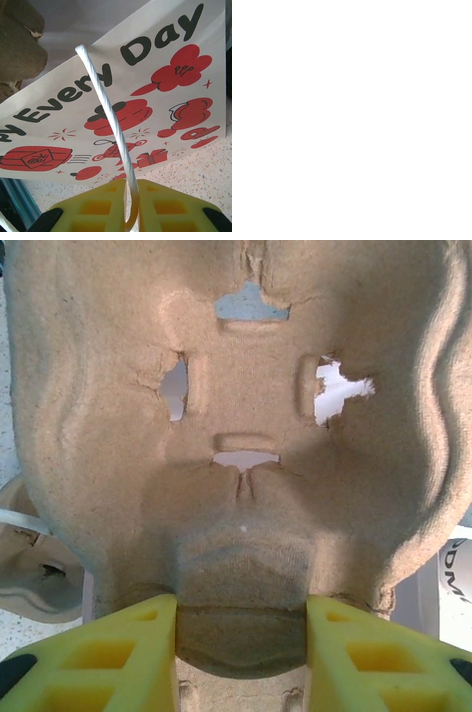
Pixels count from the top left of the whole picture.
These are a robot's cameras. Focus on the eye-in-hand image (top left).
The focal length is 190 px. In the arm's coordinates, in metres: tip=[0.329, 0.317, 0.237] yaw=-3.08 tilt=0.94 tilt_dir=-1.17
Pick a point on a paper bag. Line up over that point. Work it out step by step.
Paper bag: at (166, 87)
Going straight down, the gripper lands at: (193, 194)
Offset right in the image ~ 0.016 m (measured in the arm's xy plane; from this camera angle, the point appears left of the landing spot)
Offset up in the image ~ 0.069 m
Image right, in the arm's axes = (cos(yaw), sin(yaw)) = (cos(-3.08), sin(-3.08)) = (-0.998, -0.062)
Image up, in the arm's axes = (-sin(yaw), cos(yaw)) = (0.062, -0.998)
Move = offset right * image right + offset up * image up = 0.016 * (-0.998, -0.062) + 0.069 * (0.062, -0.998) = (-0.012, -0.070) m
Goal = tip + move = (0.329, 0.317) + (-0.012, -0.070) = (0.317, 0.247) m
Distance to move = sqrt((-0.012)**2 + (-0.070)**2) = 0.071 m
Lined up before the move (within 0.02 m)? 0.071 >= 0.02, so no
